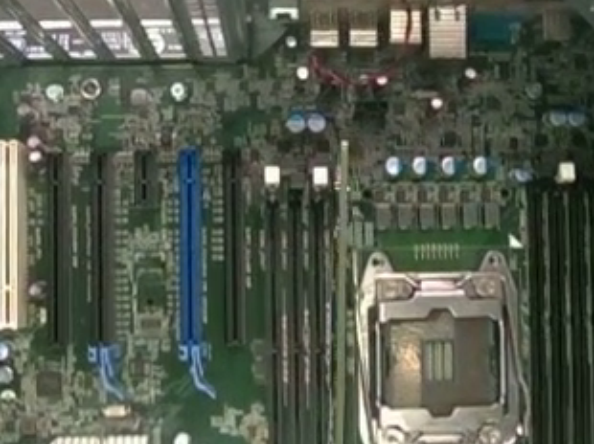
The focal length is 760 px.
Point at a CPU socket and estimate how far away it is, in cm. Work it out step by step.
Location: (441, 381)
Opposite edges: (362, 364), (519, 359)
Size in pixels = sqrt((519 - 362)^2 + (364 - 359)^2) = 157 px
Physical size ≈ 7.5 cm
Depth = focal length * physical size / size in pixels = 760 * 7.5 / 157 = 36.3 cm
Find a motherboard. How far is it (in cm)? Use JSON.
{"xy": [274, 280], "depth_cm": 35.6}
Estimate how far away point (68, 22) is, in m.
0.300
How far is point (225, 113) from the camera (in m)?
0.360
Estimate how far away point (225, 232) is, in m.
0.355
